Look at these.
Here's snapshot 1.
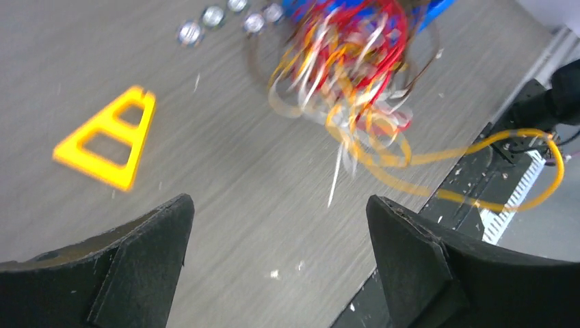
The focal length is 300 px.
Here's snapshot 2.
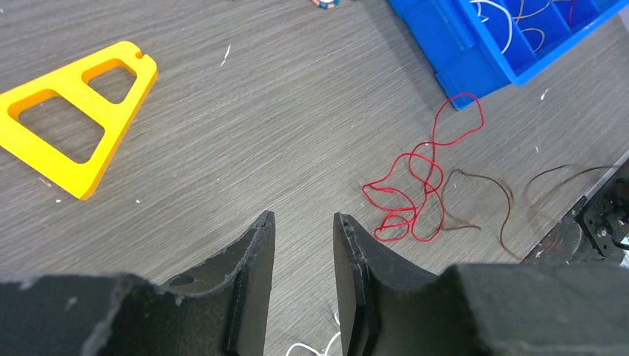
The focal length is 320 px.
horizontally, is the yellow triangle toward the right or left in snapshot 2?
Left

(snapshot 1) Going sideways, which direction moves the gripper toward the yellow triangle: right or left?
Left

